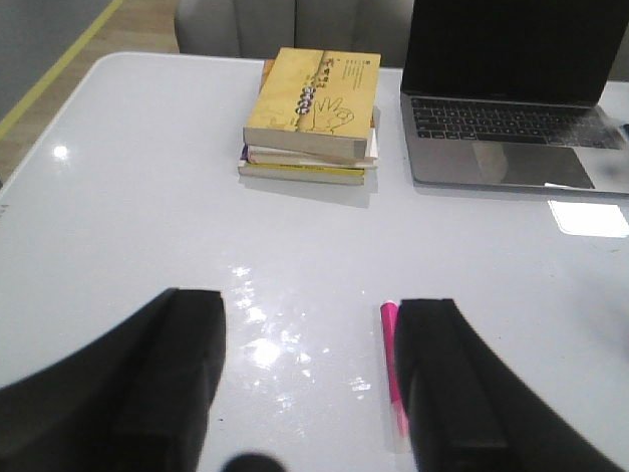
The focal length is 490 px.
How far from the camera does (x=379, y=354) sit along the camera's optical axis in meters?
0.443

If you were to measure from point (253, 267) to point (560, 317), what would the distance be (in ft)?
0.993

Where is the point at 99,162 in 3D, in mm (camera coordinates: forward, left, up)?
(601, 262, 90)

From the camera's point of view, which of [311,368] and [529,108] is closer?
[311,368]

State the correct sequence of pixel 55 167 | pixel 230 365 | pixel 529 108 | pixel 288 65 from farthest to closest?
pixel 529 108 > pixel 288 65 > pixel 55 167 > pixel 230 365

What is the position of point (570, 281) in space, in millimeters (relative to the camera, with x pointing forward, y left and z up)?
(509, -262, -46)

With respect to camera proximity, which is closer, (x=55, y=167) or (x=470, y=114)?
(x=55, y=167)

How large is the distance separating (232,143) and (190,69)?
0.207 meters

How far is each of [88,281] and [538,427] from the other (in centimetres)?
47.6

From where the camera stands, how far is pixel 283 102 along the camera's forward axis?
59.9 cm

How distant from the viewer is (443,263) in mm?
518

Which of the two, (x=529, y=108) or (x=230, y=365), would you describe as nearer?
(x=230, y=365)

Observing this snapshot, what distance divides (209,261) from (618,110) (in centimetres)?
66.2

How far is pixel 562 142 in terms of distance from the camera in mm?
665

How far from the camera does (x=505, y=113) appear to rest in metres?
0.706

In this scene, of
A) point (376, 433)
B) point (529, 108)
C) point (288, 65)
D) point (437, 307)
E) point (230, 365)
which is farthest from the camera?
point (529, 108)

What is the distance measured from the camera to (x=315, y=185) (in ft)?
1.947

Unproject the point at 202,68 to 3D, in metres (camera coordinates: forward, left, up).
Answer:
(0.772, 0.178, 0.265)

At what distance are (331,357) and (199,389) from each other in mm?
360

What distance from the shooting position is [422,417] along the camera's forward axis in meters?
0.088

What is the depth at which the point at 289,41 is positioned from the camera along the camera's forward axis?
1.028 meters

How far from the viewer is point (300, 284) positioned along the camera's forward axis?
490mm

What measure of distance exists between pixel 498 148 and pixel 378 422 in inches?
16.11
